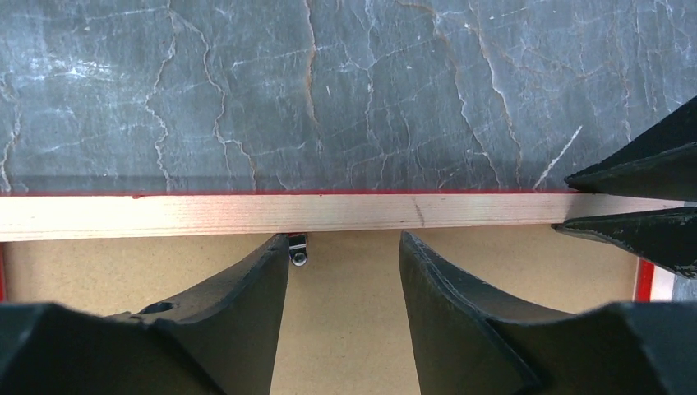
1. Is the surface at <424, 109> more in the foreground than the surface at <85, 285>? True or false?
false
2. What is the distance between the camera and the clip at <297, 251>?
Depth: 155 millimetres.
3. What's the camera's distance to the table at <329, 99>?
It's roughly 162 millimetres from the lens.
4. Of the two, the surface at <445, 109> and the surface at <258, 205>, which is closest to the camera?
The surface at <258, 205>, it seems.
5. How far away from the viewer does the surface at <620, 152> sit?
Close to 157 millimetres.
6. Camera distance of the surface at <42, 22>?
It's about 133 millimetres away.
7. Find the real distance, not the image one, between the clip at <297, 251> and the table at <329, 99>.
It's about 70 millimetres.
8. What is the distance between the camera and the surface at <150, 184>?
Somewhere near 149 millimetres.
